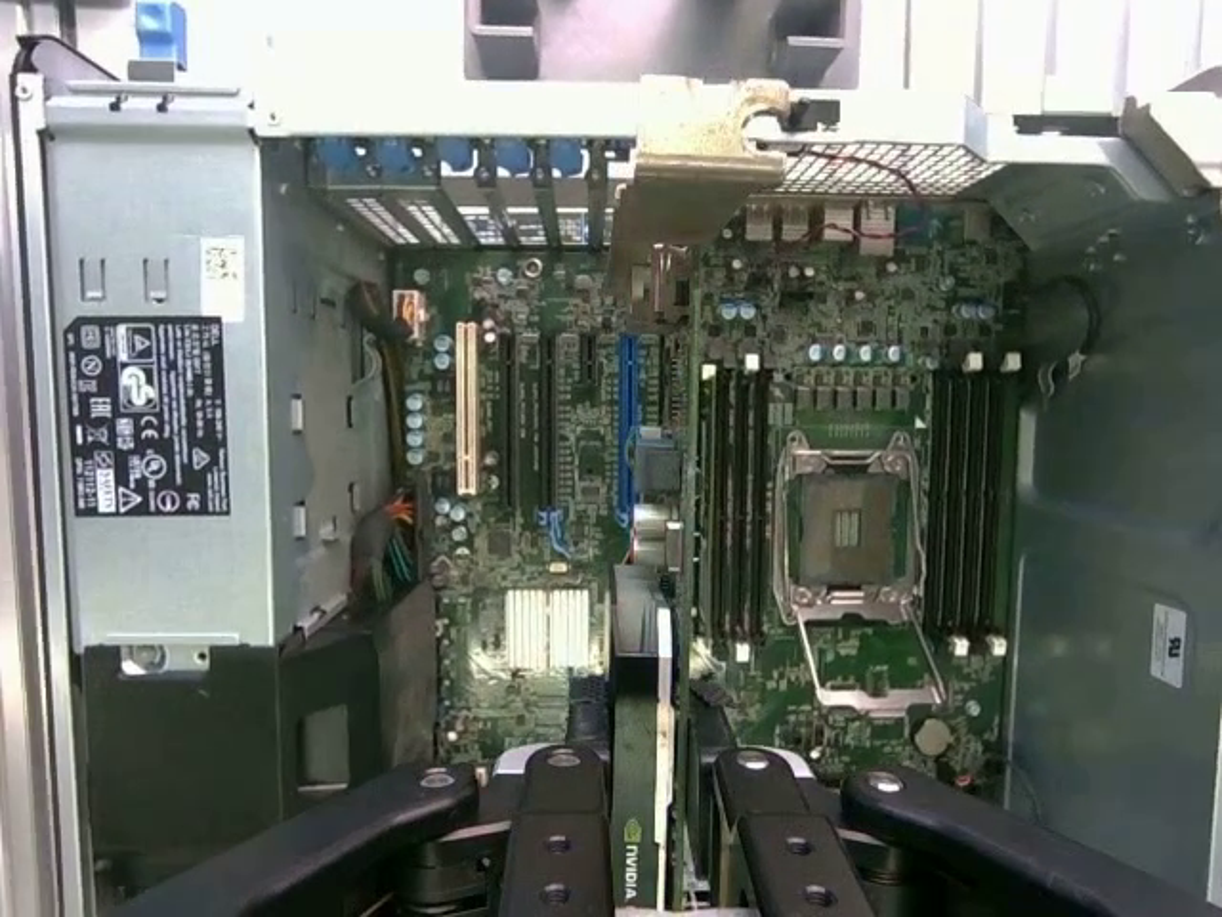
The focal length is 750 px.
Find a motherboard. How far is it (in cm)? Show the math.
Location: (833, 377)
Endpoints: (415, 495), (1011, 495)
Span in pixels = 1011 − 415 = 596 px
Physical span ≈ 31.2 cm
Distance = focal length × physical span / span in pixels = 750 × 31.2 / 596 = 39.3 cm
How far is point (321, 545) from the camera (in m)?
0.293
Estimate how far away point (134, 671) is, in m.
0.248
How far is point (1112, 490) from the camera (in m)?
0.323
